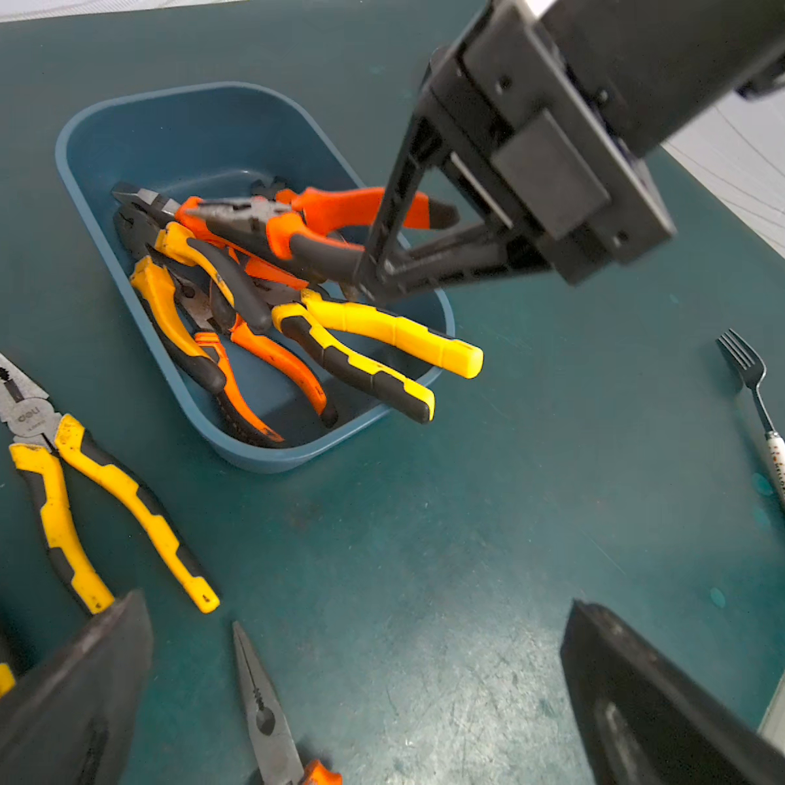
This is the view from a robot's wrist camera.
<question>Does the white-handled fork at pixel (777, 463) miss out on being the more distant of it and the orange long-nose pliers at pixel (281, 225) from the lens?</question>
<answer>No</answer>
<question>Copying the photo's arrangement of the orange long-nose pliers at pixel (281, 225) and the white-handled fork at pixel (777, 463) onto a shelf, which side would the orange long-nose pliers at pixel (281, 225) occupy, right or left?</question>
<answer>Left</answer>
<question>For someone facing the camera, would it be right to tell them the orange long-nose pliers at pixel (281, 225) is on their left compared to the white-handled fork at pixel (777, 463)?</question>
<answer>No</answer>
<question>In a selfie-style mirrored version of this photo, is the slate-blue storage box at pixel (199, 135) on the right side?</question>
<answer>Yes</answer>
